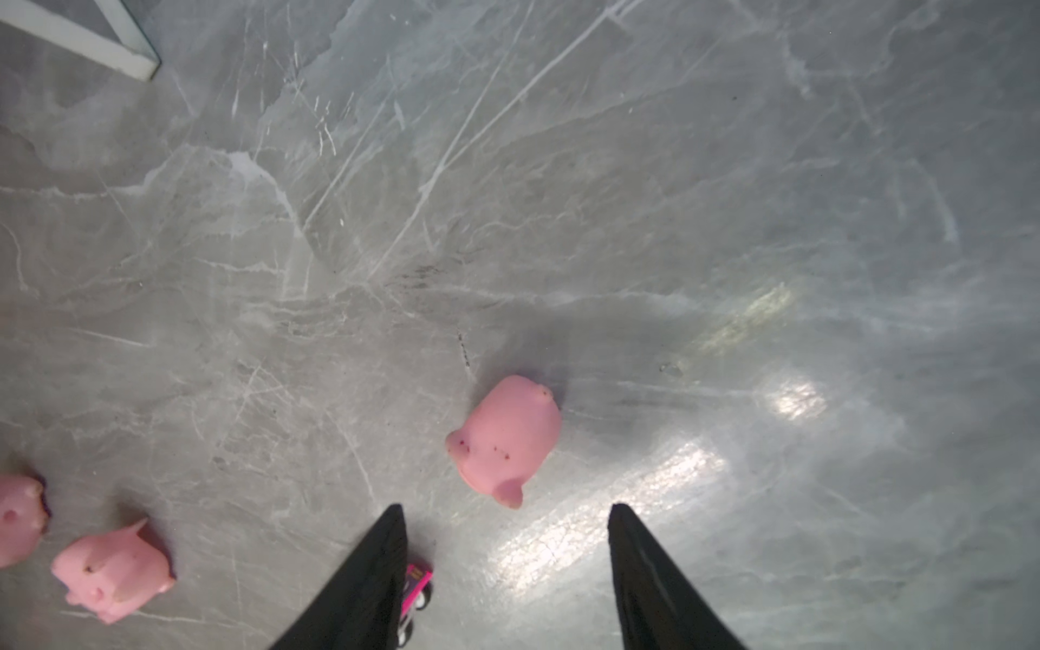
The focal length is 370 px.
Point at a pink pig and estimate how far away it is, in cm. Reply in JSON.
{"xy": [507, 436], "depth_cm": 12.5}
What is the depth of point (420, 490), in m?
0.162
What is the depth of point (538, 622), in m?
0.153
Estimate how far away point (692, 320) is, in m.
0.130
